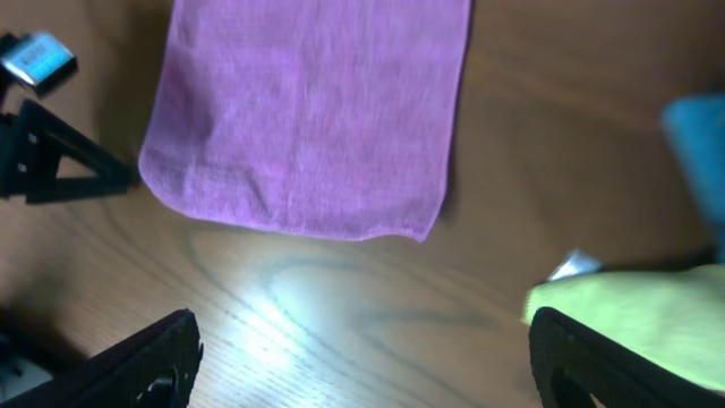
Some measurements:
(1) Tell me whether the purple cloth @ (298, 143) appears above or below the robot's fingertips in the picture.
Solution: above
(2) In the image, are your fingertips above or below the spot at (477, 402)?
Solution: above
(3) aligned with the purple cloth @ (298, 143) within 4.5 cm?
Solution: no
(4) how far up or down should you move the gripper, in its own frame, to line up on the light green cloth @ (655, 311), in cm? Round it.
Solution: 10 cm down
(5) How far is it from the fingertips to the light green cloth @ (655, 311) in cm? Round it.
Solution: approx. 26 cm
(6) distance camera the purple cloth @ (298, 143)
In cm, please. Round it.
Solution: approx. 34 cm
